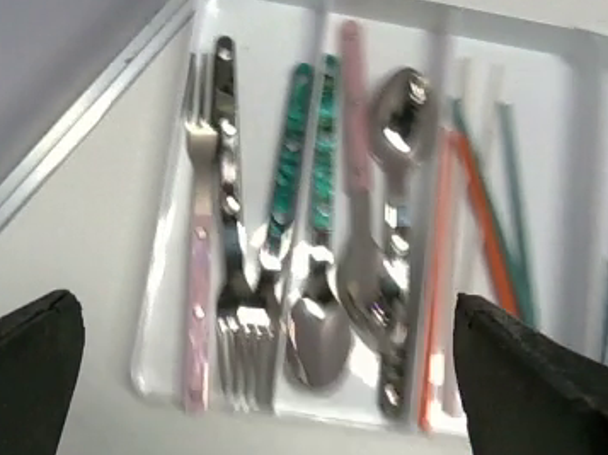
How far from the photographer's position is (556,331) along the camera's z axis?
42.9cm

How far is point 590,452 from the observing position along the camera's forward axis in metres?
0.08

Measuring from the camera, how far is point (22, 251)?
0.40 m

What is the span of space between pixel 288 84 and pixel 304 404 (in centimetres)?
20.2

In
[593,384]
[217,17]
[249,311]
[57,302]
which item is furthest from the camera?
[217,17]

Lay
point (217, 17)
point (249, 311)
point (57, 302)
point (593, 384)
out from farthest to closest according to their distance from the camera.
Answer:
point (217, 17) → point (249, 311) → point (57, 302) → point (593, 384)

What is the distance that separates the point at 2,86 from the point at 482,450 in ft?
1.09

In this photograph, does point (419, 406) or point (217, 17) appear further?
point (217, 17)

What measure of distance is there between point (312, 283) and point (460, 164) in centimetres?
12.6

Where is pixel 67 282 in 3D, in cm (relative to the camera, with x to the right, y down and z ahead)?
(-14.1, 3.2, 39.5)

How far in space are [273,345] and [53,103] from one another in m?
0.20

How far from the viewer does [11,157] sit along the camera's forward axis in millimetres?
408

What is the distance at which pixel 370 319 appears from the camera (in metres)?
0.41

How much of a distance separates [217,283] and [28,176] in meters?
0.13

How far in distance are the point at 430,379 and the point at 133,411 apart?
0.586 ft

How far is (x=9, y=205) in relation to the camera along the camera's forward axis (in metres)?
0.40

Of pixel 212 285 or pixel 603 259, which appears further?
pixel 603 259

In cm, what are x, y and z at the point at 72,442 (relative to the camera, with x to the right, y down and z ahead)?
(-13.4, 12.4, 38.0)

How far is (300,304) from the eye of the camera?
39.9 centimetres

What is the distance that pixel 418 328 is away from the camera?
1.351 ft

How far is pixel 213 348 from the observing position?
398 millimetres

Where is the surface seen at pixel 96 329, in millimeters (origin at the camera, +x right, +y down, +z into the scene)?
(-123, 61, 393)
